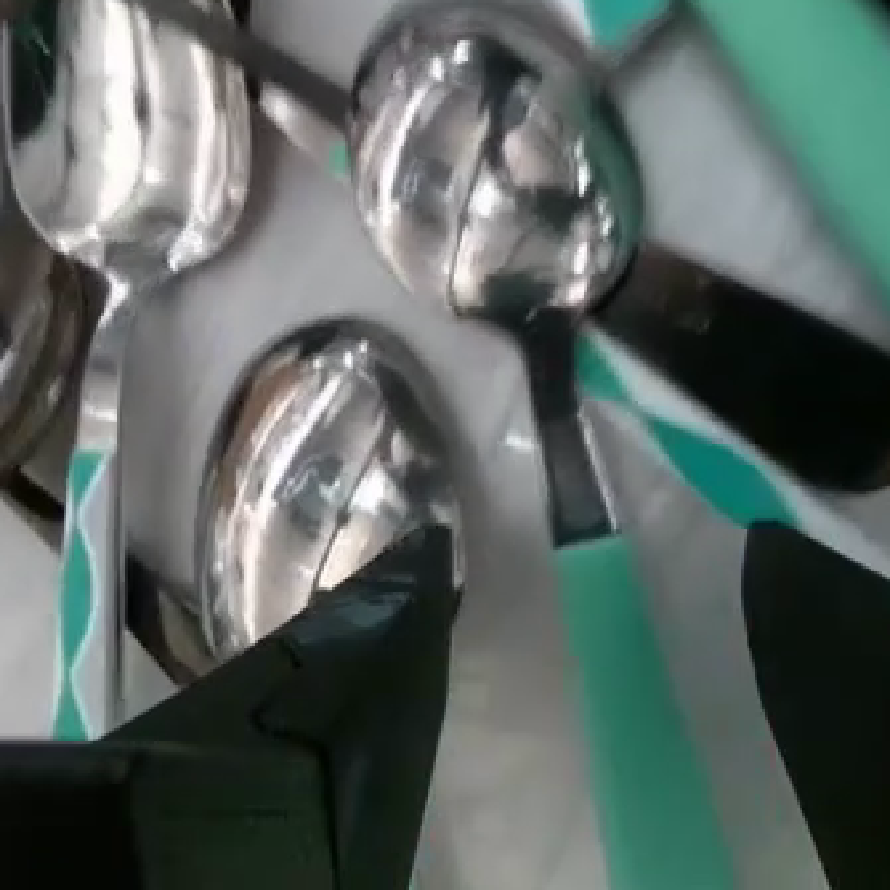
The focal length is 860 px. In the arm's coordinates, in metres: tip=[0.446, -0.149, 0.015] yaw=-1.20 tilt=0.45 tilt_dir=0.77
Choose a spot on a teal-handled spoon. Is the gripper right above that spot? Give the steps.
Teal-handled spoon: at (620, 665)
Where the gripper would land: (587, 568)
Gap right in the picture ≈ 0.004 m
Gap up in the picture ≈ -0.012 m
Picture right, in the arm's axes = (cos(yaw), sin(yaw)) = (cos(-1.20), sin(-1.20)) = (0.362, -0.932)
Picture up, in the arm's axes = (-sin(yaw), cos(yaw)) = (0.932, 0.362)
Move = gap right × picture right + gap up × picture up = 0.004 × (0.362, -0.932) + (-0.012) × (0.932, 0.362) = (-0.010, -0.008) m
New position = tip + move = (0.446, -0.149) + (-0.010, -0.008) = (0.436, -0.157) m
Length of the move = √((-0.010)² + (-0.008)²) = 0.013 m
Lined up (within 0.02 m)? 0.013 < 0.02, so yes
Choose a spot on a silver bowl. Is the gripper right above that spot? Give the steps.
Silver bowl: at (328, 476)
Where the gripper would land: (587, 568)
Gap right in the picture ≈ -0.036 m
Gap up in the picture ≈ 0.012 m
Picture right, in the arm's axes = (cos(yaw), sin(yaw)) = (cos(-1.20), sin(-1.20)) = (0.362, -0.932)
Picture up, in the arm's axes = (-sin(yaw), cos(yaw)) = (0.932, 0.362)
Move = gap right × picture right + gap up × picture up = -0.036 × (0.362, -0.932) + 0.012 × (0.932, 0.362) = (-0.002, 0.038) m
New position = tip + move = (0.446, -0.149) + (-0.002, 0.038) = (0.444, -0.111) m
Length of the move = √((-0.002)² + 0.038²) = 0.038 m
Lined up (within 0.02 m)? 0.038 ≥ 0.02, so no
